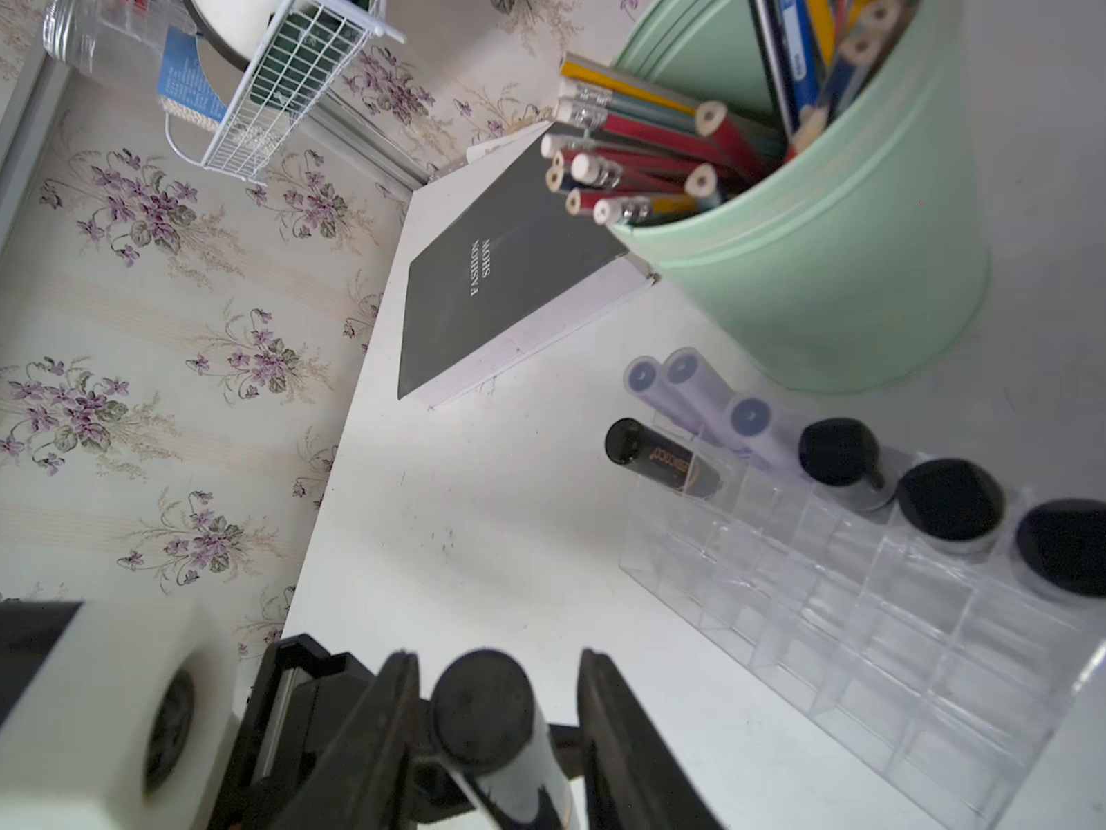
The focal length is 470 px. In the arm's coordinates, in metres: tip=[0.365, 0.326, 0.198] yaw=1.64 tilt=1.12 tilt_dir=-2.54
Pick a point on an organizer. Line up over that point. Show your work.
Organizer: at (915, 647)
Spot straight below the gripper: (790, 658)
Gap right in the image ≈ 0.046 m
Gap up in the image ≈ 0.005 m
Image right, in the arm's axes = (cos(yaw), sin(yaw)) = (cos(1.64), sin(1.64)) = (-0.069, 0.998)
Image up, in the arm's axes = (-sin(yaw), cos(yaw)) = (-0.998, -0.069)
Move = gap right × image right + gap up × image up = 0.046 × (-0.069, 0.998) + 0.005 × (-0.998, -0.069) = (-0.008, 0.046) m
New position = tip + move = (0.365, 0.326) + (-0.008, 0.046) = (0.357, 0.372) m
Distance to move = √((-0.008)² + 0.046²) = 0.047 m
Lined up before the move (within 0.02 m)? 0.047 ≥ 0.02, so no
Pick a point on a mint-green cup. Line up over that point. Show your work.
Mint-green cup: at (837, 266)
Spot straight below the gripper: (790, 658)
Gap right in the image ≈ 0.069 m
Gap up in the image ≈ 0.108 m
Image right, in the arm's axes = (cos(yaw), sin(yaw)) = (cos(1.64), sin(1.64)) = (-0.069, 0.998)
Image up, in the arm's axes = (-sin(yaw), cos(yaw)) = (-0.998, -0.069)
Move = gap right × image right + gap up × image up = 0.069 × (-0.069, 0.998) + 0.108 × (-0.998, -0.069) = (-0.113, 0.061) m
New position = tip + move = (0.365, 0.326) + (-0.113, 0.061) = (0.252, 0.387) m
Distance to move = √((-0.113)² + 0.061²) = 0.128 m
Lined up before the move (within 0.02 m)? 0.128 ≥ 0.02, so no
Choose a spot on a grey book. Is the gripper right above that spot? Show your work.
Grey book: at (523, 269)
Spot straight below the gripper: (790, 658)
Gap right in the image ≈ -0.119 m
Gap up in the image ≈ 0.258 m
Image right, in the arm's axes = (cos(yaw), sin(yaw)) = (cos(1.64), sin(1.64)) = (-0.069, 0.998)
Image up, in the arm's axes = (-sin(yaw), cos(yaw)) = (-0.998, -0.069)
Move = gap right × image right + gap up × image up = -0.119 × (-0.069, 0.998) + 0.258 × (-0.998, -0.069) = (-0.249, -0.137) m
New position = tip + move = (0.365, 0.326) + (-0.249, -0.137) = (0.116, 0.189) m
Distance to move = √((-0.249)² + (-0.137)²) = 0.284 m
Lined up (within 0.02 m)? 0.284 ≥ 0.02, so no
